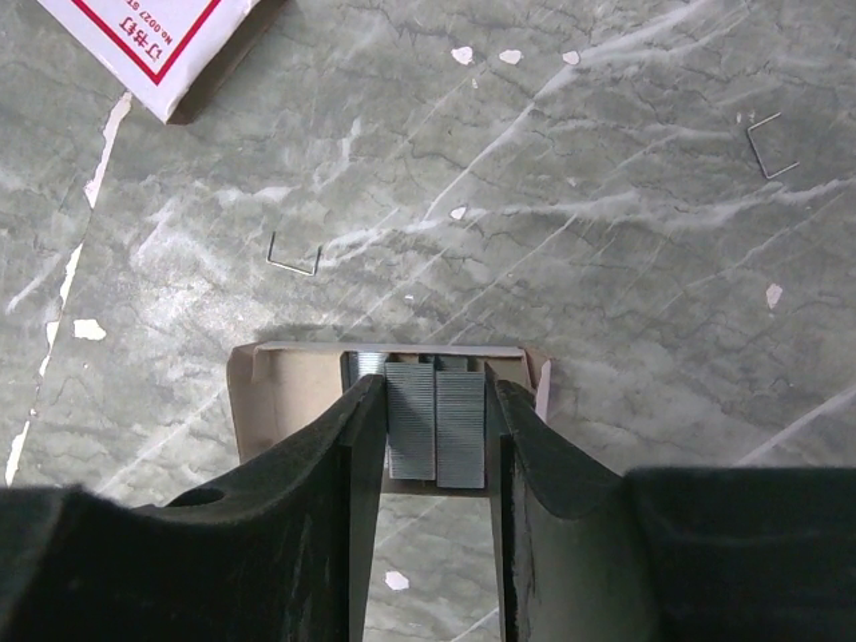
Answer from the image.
The gripper needs to line up with the box at (171, 46); what side-to-side move does that take, in centimeters? Leave out the unit. Use signs: + is right. -5.6
The box at (171, 46) — depth, in centimeters? Leave out the unit. 12.3
